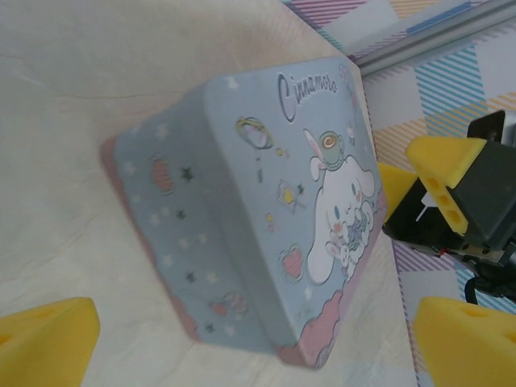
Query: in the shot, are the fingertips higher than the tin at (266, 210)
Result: No.
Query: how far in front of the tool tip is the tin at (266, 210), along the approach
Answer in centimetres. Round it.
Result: The tin at (266, 210): 4 centimetres.
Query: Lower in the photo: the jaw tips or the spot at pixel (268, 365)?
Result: The spot at pixel (268, 365) is lower in the photo.
